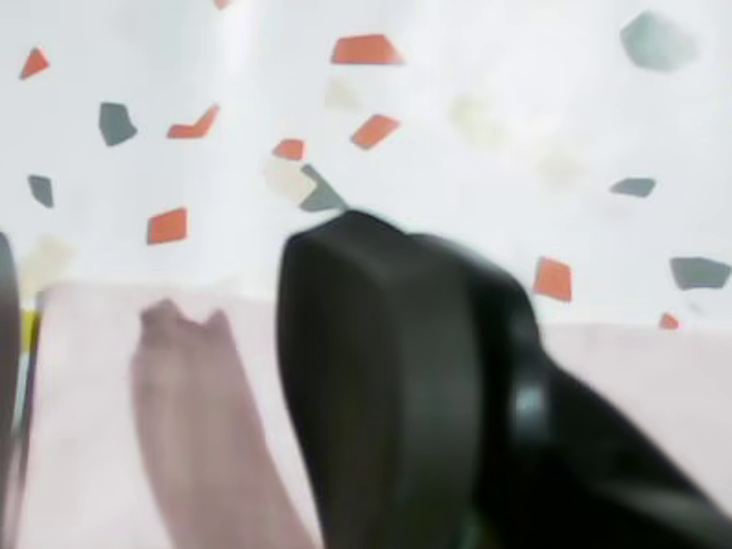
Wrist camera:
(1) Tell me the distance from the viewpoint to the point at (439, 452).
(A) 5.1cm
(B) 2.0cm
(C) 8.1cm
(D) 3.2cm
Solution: C
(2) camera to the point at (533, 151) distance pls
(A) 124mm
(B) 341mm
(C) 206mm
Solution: C
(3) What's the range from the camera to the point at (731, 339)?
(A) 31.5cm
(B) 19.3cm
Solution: B
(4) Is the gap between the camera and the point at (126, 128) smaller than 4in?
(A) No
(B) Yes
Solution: A
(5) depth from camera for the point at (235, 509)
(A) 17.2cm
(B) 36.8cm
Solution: A
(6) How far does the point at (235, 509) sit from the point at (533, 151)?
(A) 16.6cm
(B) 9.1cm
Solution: B
